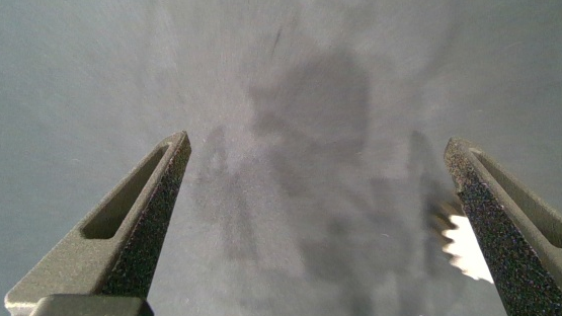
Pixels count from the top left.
**Question:** Which one is closer up, the point at <424, 91> or the point at <348, 286>? Reply in plain English.
**Answer:** Should be the point at <424, 91>.

**Question:** distance from camera to the point at <116, 270> (mm)? Reply in plain English.
**Answer:** It's about 72 mm away.

**Question:** Distance of the point at <14, 214> from the lens (mm)? Reply in plain English.
**Answer:** Close to 203 mm.

**Question:** Looking at this photo, what's the depth of the point at <334, 157> (mm)? Reply in plain English.
**Answer:** Around 179 mm.

**Question:** Looking at this photo, what's the depth of the point at <244, 291> (mm)? Reply in plain English.
**Answer:** 200 mm.

**Question:** Estimate the distance that separates the point at <478, 312> and the point at <244, 291>. Give it in mm. Reply in plain English.
**Answer:** That's roughly 140 mm.

**Question:** Camera distance of the point at <478, 312> (mm)? Reply in plain English.
**Answer:** It's about 190 mm away.

